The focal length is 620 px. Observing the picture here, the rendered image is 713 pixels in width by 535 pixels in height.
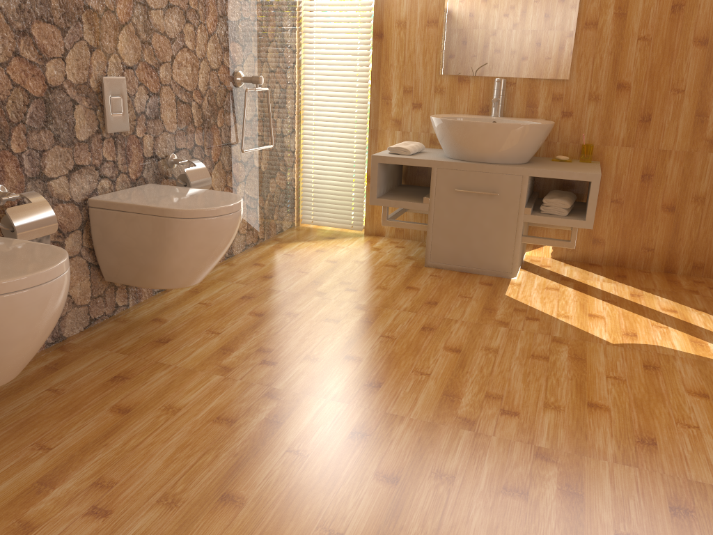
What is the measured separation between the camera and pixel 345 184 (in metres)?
3.88

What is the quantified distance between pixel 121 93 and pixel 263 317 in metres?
1.03

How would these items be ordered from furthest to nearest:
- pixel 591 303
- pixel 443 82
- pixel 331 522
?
pixel 443 82, pixel 591 303, pixel 331 522

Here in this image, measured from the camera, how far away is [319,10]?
3.62 metres

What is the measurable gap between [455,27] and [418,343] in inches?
76.2

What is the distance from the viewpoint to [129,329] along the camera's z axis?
2396 millimetres

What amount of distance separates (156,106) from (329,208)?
1.57m

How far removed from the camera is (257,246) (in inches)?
140

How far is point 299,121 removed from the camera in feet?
12.6

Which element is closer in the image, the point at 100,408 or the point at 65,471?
the point at 65,471

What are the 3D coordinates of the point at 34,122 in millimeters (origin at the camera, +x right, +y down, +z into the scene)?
(-1040, -469, 1994)

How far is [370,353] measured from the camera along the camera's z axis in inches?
89.5

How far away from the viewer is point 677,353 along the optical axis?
93.5 inches

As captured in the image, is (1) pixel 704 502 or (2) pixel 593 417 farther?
(2) pixel 593 417

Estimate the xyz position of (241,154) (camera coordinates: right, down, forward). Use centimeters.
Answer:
(-60, -59, 324)

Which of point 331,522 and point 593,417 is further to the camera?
point 593,417

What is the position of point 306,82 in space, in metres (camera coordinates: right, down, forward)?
(-0.31, -1.13, 3.79)

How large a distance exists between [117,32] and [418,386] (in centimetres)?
169

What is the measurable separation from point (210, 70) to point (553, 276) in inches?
78.6

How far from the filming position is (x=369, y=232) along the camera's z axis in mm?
3911

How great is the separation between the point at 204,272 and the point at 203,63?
1068 millimetres

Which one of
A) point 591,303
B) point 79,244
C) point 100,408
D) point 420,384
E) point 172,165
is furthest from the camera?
point 591,303

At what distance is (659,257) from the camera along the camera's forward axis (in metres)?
3.37
